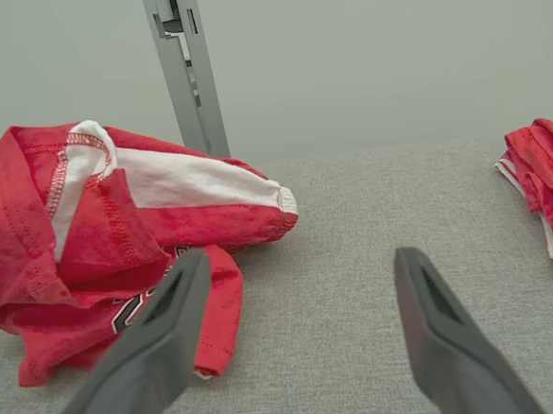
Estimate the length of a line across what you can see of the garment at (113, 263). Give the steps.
Real size: about 13.9 cm
Endpoints: (85, 368), (148, 138)
Size in the image = sqrt((148 - 85)^2 + (368 - 138)^2) = 238 px
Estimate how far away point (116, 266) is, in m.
0.247
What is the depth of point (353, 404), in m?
0.228
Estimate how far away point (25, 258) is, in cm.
23.2
